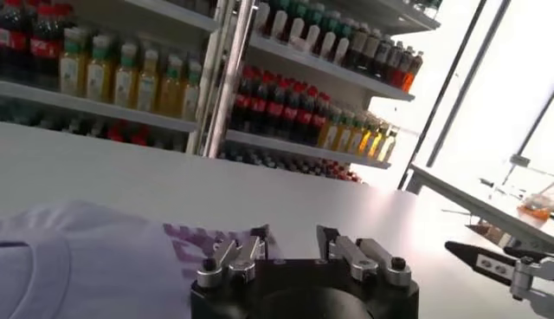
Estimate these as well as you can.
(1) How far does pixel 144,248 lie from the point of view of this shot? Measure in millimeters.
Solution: 274
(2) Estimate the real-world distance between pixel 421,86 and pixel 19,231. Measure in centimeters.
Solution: 239.4
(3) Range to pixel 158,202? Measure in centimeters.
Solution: 36.1
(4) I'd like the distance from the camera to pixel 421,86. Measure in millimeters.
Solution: 2139
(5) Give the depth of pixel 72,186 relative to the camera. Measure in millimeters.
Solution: 333
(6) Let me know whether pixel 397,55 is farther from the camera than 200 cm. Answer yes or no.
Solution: no
